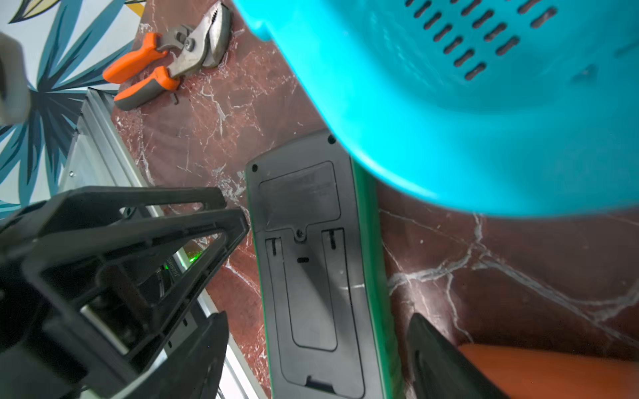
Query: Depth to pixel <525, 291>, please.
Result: It's 11.1 cm away.
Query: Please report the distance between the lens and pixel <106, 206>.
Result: Pixel <106, 206> sits about 13.1 cm away.
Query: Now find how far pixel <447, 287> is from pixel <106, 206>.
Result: About 20.1 cm apart.
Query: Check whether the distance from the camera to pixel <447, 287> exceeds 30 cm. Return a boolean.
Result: False
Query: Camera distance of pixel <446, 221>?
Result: Pixel <446, 221> sits about 12.6 cm away.
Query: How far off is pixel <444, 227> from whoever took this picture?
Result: Roughly 12.6 cm from the viewpoint.
